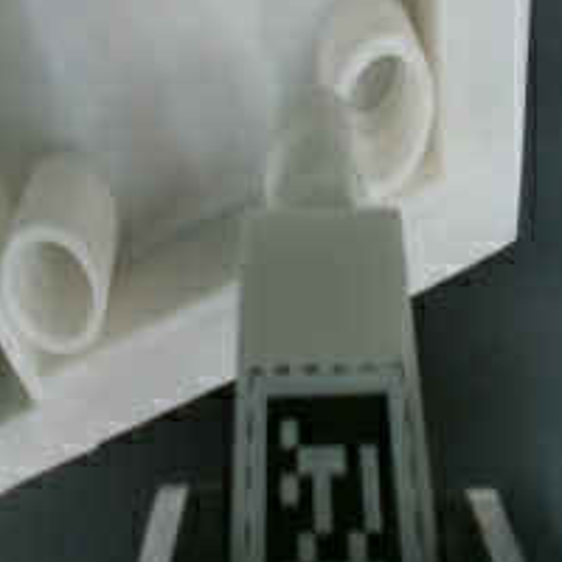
- What is the distance between the camera and point (x=467, y=110)?
- It's roughly 142 mm from the lens.
- Give the 3D distance separating point (x=380, y=4) and point (x=192, y=113).
- I'd say 71 mm.
- How far away does point (x=91, y=170) sit from the point where this was shot?
- 166 mm from the camera.
- Check the photo: how much farther is point (x=501, y=234) than point (x=380, y=4)?
- Estimated 23 mm.
